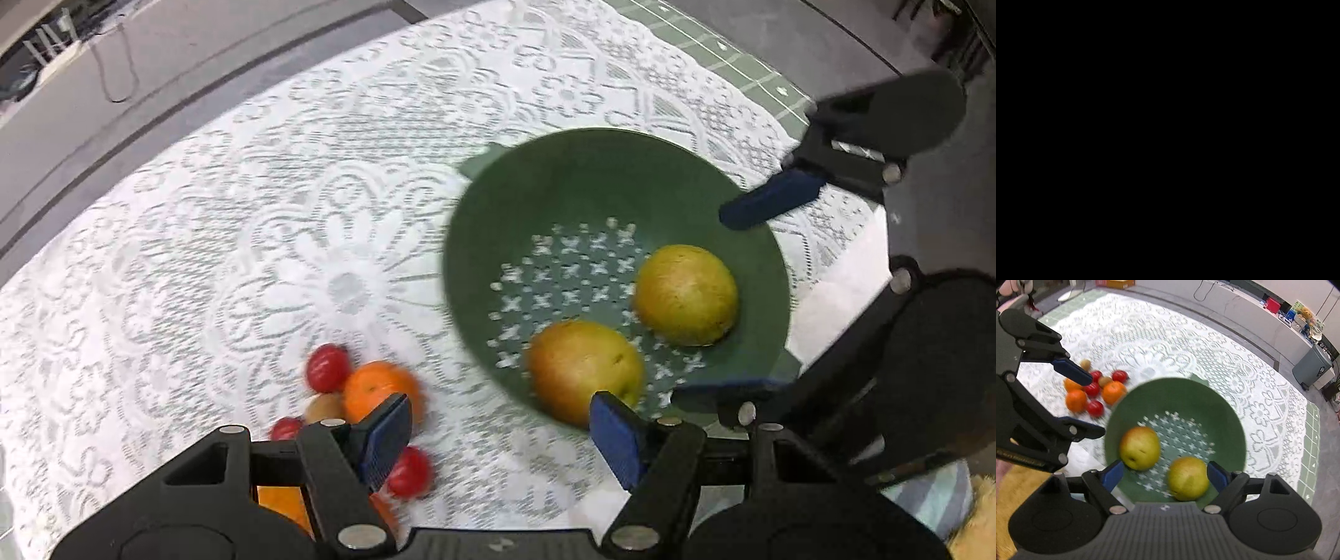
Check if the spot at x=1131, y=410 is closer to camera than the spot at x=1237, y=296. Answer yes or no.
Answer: Yes.
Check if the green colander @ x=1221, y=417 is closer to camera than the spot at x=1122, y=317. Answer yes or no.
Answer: Yes.
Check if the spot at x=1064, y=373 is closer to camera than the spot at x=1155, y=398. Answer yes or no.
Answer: Yes.
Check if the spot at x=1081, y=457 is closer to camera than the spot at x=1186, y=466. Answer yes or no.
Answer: No.
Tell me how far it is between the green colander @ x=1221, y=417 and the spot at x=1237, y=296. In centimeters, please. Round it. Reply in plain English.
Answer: The actual distance between the green colander @ x=1221, y=417 and the spot at x=1237, y=296 is close to 152 centimetres.
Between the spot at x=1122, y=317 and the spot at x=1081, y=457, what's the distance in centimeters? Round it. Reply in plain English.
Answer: From the spot at x=1122, y=317 to the spot at x=1081, y=457 it is 45 centimetres.
